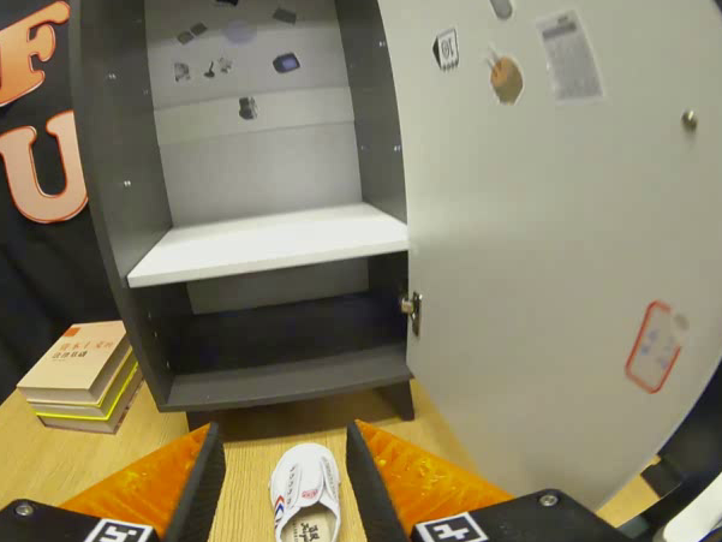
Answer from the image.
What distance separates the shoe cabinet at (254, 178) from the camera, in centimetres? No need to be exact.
Close to 64 cm.
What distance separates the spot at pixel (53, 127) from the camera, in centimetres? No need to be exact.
Close to 60 cm.
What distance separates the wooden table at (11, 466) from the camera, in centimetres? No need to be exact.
Close to 35 cm.
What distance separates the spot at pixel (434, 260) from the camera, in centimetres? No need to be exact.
Close to 38 cm.
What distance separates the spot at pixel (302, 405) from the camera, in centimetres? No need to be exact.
Close to 56 cm.
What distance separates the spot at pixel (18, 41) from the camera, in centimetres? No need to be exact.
Close to 49 cm.
